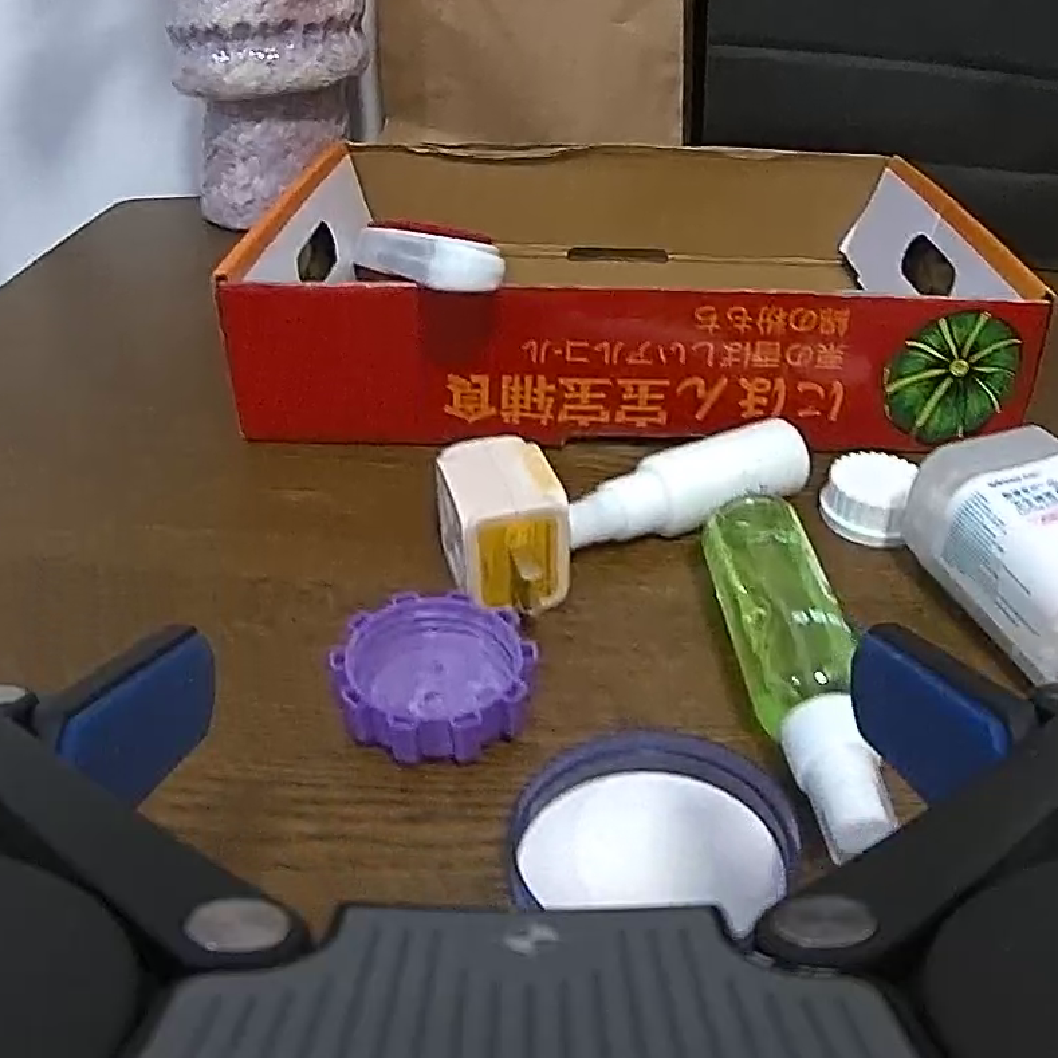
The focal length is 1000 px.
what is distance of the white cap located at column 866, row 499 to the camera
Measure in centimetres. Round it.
Approximately 33 cm.

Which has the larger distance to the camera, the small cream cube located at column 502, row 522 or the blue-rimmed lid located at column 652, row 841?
The small cream cube, by depth.

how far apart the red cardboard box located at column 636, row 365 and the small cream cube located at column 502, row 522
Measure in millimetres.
Best guess: 106 mm.

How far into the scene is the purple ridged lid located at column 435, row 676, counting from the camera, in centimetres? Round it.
I'd estimate 26 cm.

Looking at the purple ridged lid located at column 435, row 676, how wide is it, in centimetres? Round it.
Roughly 5 cm.

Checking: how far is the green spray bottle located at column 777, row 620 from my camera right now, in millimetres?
Estimated at 257 mm.

